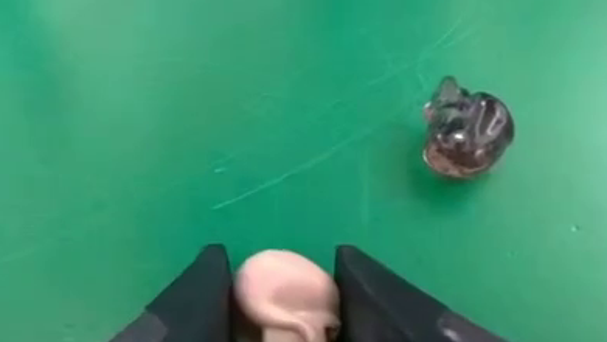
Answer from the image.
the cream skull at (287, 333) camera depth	3.4 in
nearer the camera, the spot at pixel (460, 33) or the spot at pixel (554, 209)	The spot at pixel (554, 209)
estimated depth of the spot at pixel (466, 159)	4.5 in
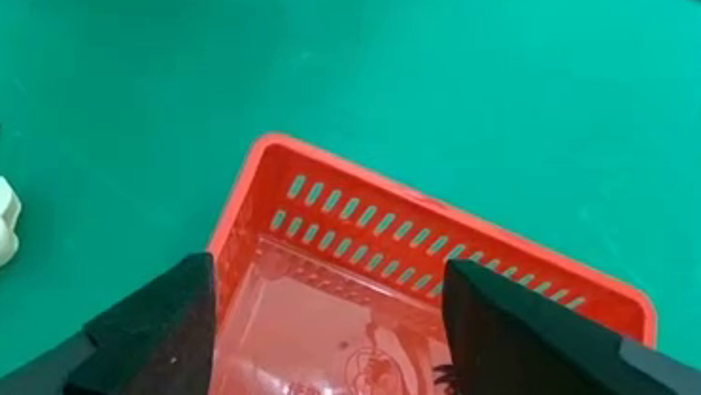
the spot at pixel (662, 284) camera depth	12.3 in
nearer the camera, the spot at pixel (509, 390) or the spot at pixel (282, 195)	The spot at pixel (509, 390)
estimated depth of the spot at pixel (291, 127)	11.0 in
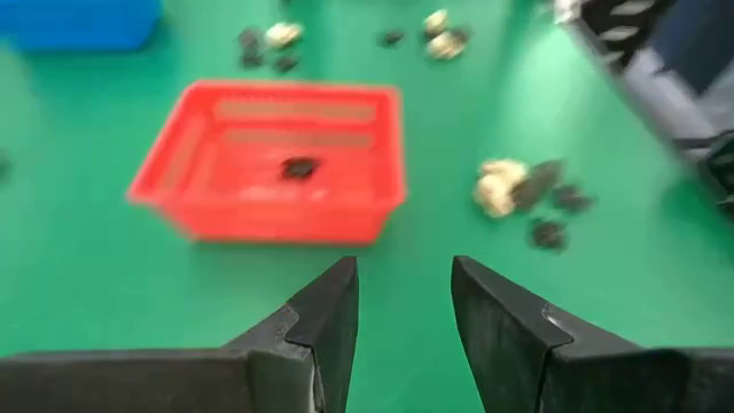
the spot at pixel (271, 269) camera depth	9.1 in
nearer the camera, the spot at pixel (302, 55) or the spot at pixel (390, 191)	The spot at pixel (390, 191)
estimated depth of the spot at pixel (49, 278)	8.6 in
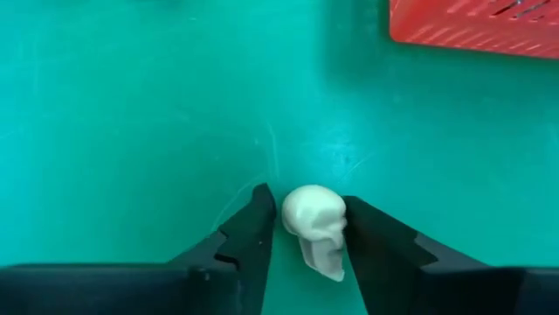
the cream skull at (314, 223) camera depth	3.5 in
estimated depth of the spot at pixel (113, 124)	3.8 in
